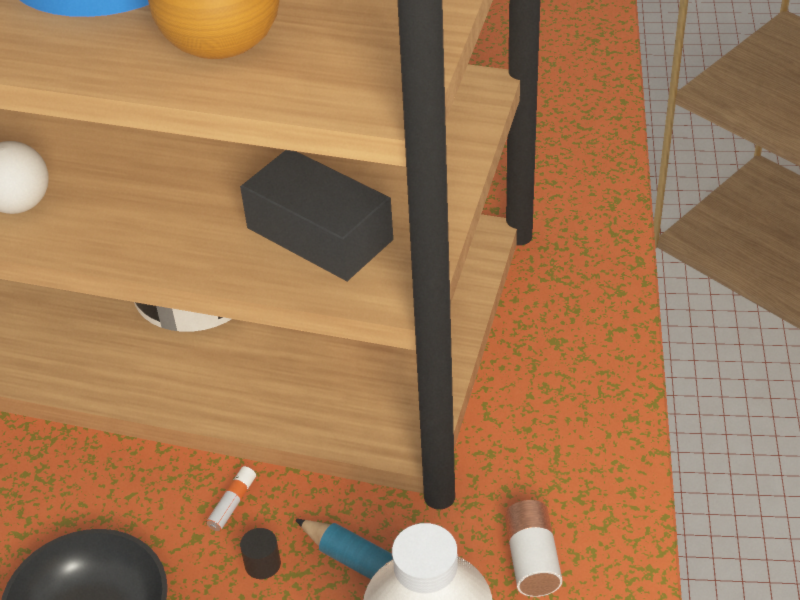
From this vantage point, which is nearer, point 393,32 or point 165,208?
point 393,32

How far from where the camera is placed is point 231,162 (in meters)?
0.85

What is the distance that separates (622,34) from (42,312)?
542 mm

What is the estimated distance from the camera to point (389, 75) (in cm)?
68.8

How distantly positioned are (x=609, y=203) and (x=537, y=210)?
0.05m

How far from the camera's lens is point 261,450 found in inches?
34.07

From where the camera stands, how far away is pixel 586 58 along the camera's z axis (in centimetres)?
115.4

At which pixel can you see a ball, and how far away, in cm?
(21,177), 79.8 cm

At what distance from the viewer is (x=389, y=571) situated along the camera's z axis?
66.3cm

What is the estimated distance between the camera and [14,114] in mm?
894

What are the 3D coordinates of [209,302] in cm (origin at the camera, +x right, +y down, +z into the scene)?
(-10.7, 0.1, 77.5)

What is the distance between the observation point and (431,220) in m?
0.67

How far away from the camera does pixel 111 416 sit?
0.89 m

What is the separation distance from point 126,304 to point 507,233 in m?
0.27

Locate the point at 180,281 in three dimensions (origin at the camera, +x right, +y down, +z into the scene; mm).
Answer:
(-124, -10, 780)

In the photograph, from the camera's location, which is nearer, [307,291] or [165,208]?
[307,291]

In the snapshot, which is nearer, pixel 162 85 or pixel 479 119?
pixel 162 85

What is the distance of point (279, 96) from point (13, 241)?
0.726 feet
